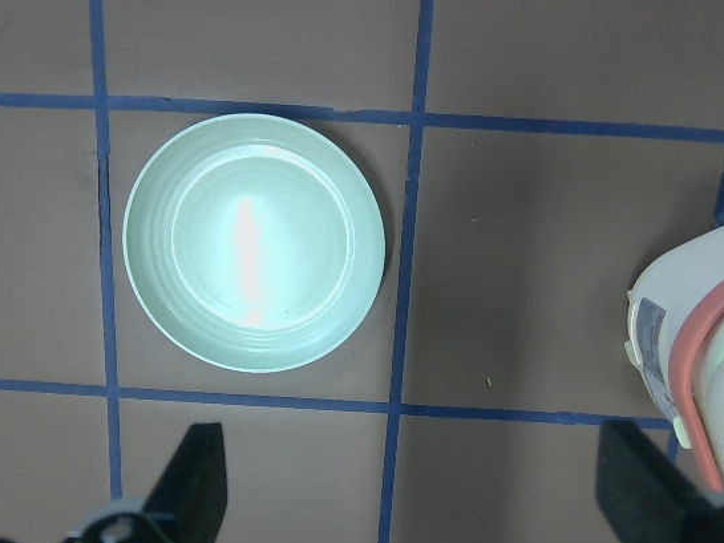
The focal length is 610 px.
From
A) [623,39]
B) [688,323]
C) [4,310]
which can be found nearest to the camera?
[688,323]

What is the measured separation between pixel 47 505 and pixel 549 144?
0.52 m

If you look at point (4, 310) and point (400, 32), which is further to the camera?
point (4, 310)

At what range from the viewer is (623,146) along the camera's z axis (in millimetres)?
475

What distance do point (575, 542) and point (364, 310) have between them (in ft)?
0.90

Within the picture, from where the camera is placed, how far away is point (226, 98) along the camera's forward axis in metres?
0.47

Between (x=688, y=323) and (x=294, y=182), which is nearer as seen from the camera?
(x=688, y=323)

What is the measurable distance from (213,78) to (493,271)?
26.4 centimetres

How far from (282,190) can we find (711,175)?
333 millimetres

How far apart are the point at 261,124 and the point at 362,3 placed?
117mm

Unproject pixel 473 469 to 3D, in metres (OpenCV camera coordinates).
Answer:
(0.094, 0.167, 0.515)

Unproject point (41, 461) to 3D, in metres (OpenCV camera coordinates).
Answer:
(-0.274, 0.163, 0.521)

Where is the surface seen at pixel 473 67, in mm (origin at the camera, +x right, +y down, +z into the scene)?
(84, -155, 468)

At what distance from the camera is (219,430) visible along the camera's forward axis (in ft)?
0.45

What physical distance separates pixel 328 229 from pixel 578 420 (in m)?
0.26

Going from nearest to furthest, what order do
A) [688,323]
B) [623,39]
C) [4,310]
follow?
[688,323] → [623,39] → [4,310]

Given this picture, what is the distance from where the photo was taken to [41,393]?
51.2cm

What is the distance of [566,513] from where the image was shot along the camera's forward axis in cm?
51.9

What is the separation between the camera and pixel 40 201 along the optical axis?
1.602ft

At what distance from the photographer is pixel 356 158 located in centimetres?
47.9

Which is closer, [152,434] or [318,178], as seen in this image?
[318,178]

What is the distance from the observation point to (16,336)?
50.5cm

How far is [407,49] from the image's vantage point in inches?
18.37
